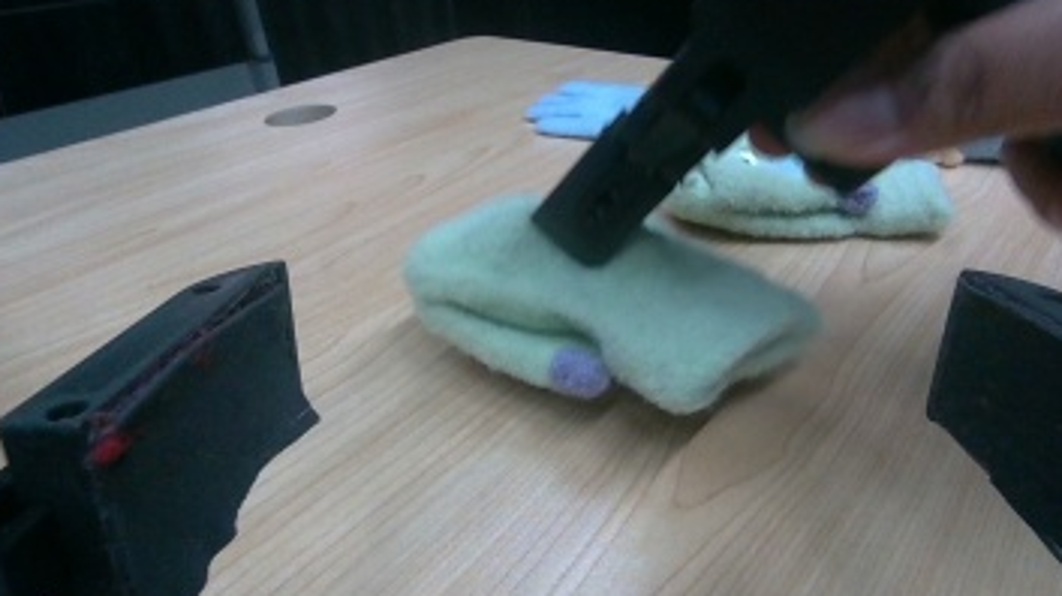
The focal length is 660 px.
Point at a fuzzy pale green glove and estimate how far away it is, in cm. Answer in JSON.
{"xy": [666, 323], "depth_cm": 16.9}
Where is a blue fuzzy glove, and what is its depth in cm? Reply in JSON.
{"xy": [573, 112], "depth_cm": 40.5}
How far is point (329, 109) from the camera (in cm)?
47.3
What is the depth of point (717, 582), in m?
0.142
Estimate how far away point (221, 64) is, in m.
1.637
